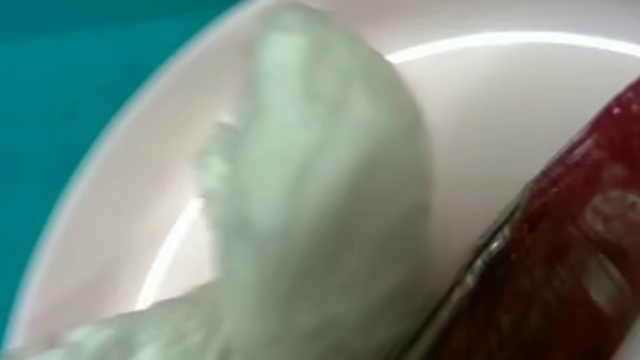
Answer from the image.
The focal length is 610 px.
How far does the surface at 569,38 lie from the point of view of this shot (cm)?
11.3
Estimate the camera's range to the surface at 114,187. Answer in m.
0.118
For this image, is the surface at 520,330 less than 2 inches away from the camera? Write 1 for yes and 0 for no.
0
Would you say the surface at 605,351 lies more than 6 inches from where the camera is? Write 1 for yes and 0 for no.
0
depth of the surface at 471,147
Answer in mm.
115
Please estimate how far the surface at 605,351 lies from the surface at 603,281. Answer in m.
0.012
